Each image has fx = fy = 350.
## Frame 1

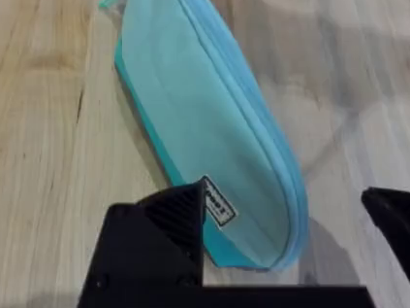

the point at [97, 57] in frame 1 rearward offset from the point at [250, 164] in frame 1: 10.7 cm
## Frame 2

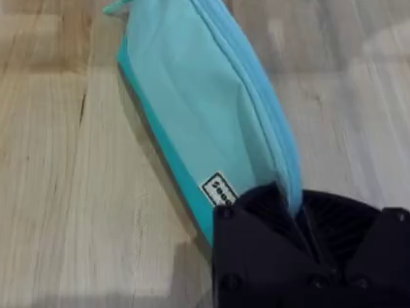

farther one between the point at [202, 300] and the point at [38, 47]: the point at [38, 47]
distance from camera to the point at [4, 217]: 23.9 cm
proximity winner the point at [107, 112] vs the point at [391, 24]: the point at [107, 112]
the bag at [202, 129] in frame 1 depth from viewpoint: 22.1 cm
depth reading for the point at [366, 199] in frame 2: 29.2 cm
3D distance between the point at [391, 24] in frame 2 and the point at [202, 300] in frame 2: 35.8 cm
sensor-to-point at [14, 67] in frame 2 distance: 29.2 cm
